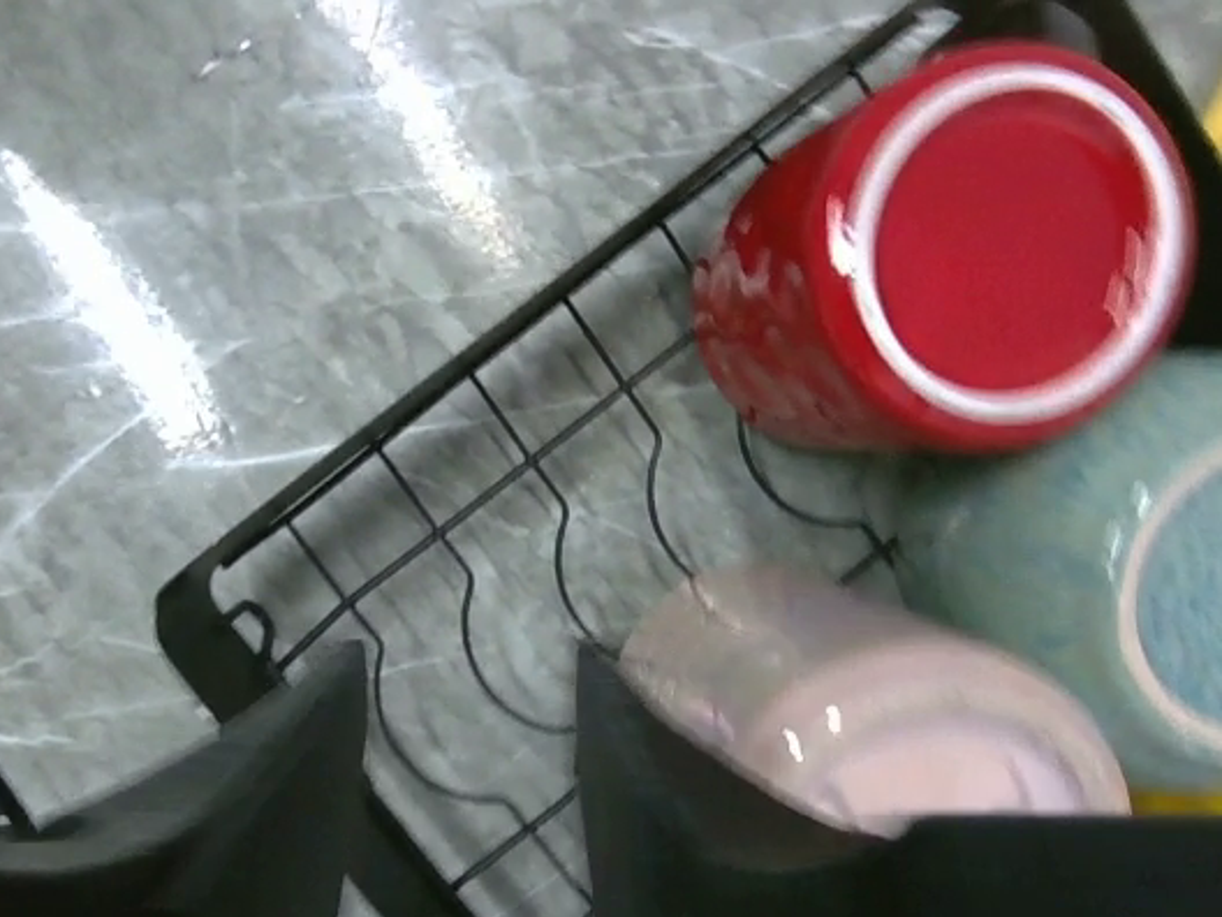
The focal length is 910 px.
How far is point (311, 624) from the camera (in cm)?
30.1
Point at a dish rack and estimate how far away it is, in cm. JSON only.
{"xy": [288, 589], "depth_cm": 30.0}
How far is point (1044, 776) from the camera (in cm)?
16.3
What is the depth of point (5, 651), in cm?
30.0
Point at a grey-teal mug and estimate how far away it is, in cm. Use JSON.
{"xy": [1070, 554], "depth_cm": 19.9}
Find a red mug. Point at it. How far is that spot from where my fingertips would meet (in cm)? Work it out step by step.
Where the fingertips would meet: pixel (466, 664), depth ≈ 14.9 cm
Red mug: pixel (957, 267), depth ≈ 18.4 cm
Forward = object depth - fingertip depth = 18.4 - 14.9 = 3.5 cm
Right of the fingertips ≈ 9.9 cm
Down from the fingertips ≈ -7.6 cm
Straight-line distance = sqrt(forward^2 + right^2 + down^2) = sqrt(3.5^2 + 9.9^2 + (-7.6)^2) = 13.0 cm
